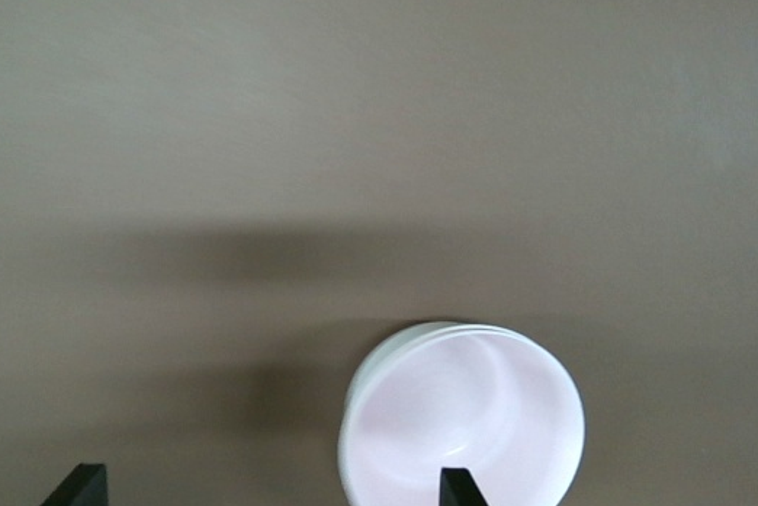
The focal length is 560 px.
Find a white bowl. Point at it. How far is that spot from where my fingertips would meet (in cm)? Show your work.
Where the fingertips would meet: pixel (275, 478), depth ≈ 16.4 cm
White bowl: pixel (475, 397), depth ≈ 32.4 cm
Forward = object depth - fingertip depth = 32.4 - 16.4 = 16.0 cm
Right of the fingertips ≈ 10.5 cm
Down from the fingertips ≈ 1.4 cm
Total distance = √(forward² + right² + down²) = √(16.0² + 10.5² + 1.4²) = 19.2 cm
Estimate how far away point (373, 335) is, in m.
0.314
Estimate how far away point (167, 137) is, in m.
0.278
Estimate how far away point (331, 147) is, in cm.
28.9
